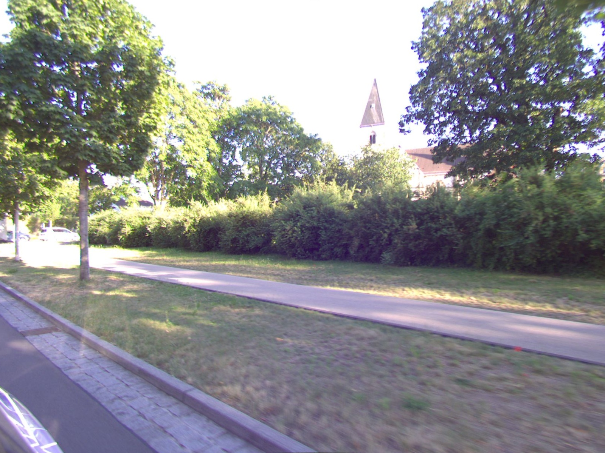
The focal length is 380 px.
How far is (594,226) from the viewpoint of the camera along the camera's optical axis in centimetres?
701

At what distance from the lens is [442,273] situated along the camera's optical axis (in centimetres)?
871

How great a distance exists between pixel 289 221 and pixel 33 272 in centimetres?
880

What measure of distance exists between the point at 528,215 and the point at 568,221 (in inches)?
39.6

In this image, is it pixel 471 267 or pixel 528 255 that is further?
pixel 471 267

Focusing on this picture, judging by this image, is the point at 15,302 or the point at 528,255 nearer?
the point at 528,255

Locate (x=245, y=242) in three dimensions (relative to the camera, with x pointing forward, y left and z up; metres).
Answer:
(15.06, 2.26, -0.62)

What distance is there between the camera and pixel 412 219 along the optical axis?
974cm

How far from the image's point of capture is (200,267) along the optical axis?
13.0m

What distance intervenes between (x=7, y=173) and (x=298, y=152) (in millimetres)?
49384

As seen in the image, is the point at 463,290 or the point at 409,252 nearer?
the point at 463,290

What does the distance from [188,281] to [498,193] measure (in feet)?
25.9

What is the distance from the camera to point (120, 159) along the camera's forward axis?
9526mm

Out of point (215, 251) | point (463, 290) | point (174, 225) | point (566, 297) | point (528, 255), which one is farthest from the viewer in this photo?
point (174, 225)

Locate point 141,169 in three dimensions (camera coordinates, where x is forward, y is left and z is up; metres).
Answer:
(9.87, 4.12, 1.42)

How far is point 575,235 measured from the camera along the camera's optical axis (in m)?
7.16

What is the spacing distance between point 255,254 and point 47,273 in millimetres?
7044

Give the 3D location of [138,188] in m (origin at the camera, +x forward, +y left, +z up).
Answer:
(53.25, 22.61, 5.09)

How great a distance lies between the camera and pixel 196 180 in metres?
50.8

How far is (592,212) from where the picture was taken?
722cm

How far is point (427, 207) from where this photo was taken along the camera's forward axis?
9.69 metres

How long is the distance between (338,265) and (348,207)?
2042 mm

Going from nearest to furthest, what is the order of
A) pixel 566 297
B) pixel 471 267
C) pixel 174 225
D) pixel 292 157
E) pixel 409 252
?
pixel 566 297 → pixel 471 267 → pixel 409 252 → pixel 174 225 → pixel 292 157
